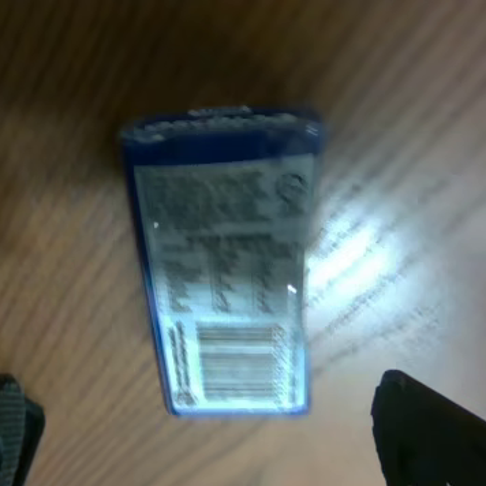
Q: Does the direction the gripper faces take it within 0.034 m of the blue packet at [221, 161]? (yes/no)
A: no
Q: Tell me how far into the scene the blue packet sits, measured from the camera. Use meters.
A: 0.082
